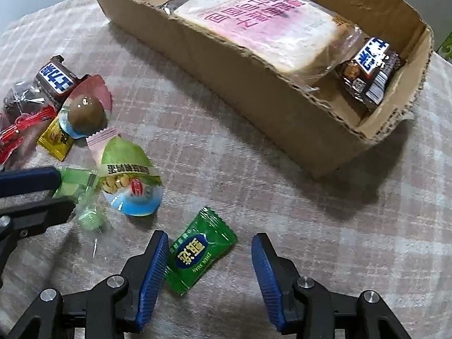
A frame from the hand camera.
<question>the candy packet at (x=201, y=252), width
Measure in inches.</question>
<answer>0.9 inches</answer>
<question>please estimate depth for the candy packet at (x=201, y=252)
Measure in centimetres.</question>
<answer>11.9 centimetres</answer>
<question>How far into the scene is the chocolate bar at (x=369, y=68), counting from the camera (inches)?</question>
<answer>4.5 inches</answer>
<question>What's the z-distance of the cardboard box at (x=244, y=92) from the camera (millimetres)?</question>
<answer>110 millimetres</answer>
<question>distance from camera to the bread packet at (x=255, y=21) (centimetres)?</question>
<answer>10.8 centimetres</answer>
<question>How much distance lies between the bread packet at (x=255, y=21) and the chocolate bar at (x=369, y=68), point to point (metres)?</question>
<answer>0.084 metres</answer>
